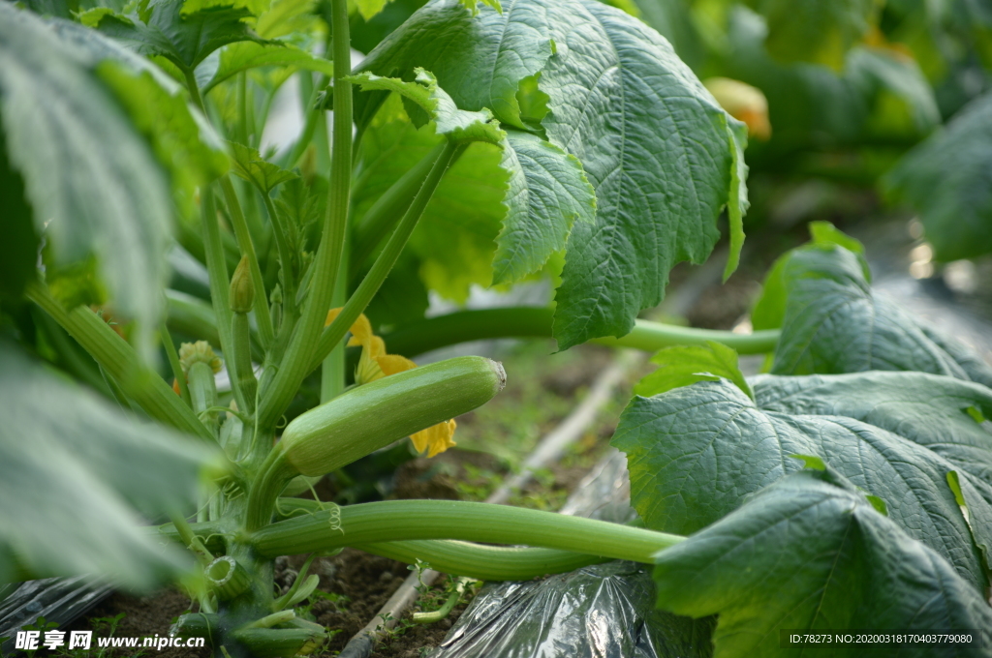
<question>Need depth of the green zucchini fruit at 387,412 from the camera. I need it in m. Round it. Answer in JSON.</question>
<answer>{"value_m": 0.70}</answer>
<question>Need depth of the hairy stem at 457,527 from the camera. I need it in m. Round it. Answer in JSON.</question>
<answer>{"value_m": 0.70}</answer>
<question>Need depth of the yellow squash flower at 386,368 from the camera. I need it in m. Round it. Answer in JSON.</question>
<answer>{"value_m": 0.80}</answer>
